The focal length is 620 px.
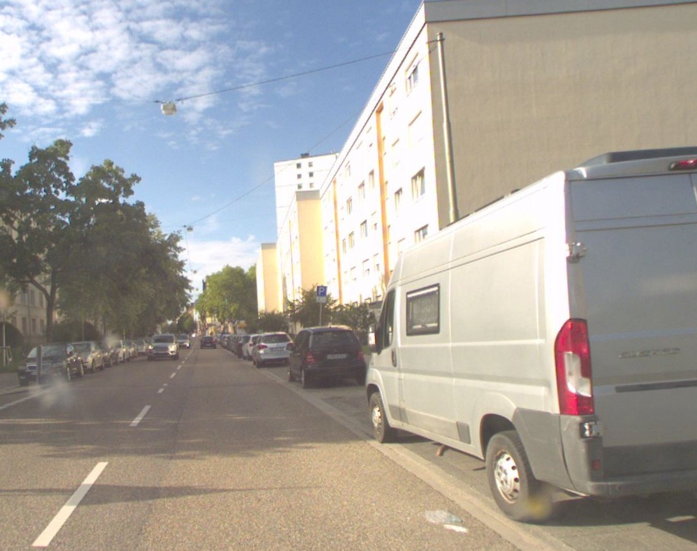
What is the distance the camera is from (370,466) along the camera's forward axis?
693cm

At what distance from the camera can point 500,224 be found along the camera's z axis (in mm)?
5145

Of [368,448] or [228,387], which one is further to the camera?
[228,387]

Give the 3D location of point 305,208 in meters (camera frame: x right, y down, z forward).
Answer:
(-4.99, -6.90, 67.11)

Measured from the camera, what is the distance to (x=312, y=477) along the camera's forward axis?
6.34 m

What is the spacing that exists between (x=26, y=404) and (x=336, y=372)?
762 centimetres

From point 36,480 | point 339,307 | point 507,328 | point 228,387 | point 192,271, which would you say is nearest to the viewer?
point 507,328

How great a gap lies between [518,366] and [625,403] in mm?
693

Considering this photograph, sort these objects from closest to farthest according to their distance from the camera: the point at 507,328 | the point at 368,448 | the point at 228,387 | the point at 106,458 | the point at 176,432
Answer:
the point at 507,328
the point at 106,458
the point at 368,448
the point at 176,432
the point at 228,387

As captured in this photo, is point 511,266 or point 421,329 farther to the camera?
point 421,329

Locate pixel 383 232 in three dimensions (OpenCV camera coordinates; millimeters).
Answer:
(1879, -2615, 40802)

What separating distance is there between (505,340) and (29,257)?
3456 cm

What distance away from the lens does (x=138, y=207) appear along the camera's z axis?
36.9 m

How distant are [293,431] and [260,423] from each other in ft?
3.58

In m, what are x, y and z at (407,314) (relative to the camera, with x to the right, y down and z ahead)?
(0.59, 0.43, 7.07)

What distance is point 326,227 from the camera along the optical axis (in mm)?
65108

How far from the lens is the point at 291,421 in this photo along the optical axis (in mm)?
10413

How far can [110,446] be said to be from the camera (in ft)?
25.7

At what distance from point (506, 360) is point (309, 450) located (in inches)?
145

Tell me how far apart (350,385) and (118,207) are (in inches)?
1054

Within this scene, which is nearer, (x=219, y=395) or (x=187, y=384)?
(x=219, y=395)

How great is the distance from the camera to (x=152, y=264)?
3477 centimetres

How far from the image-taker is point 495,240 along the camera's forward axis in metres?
5.10
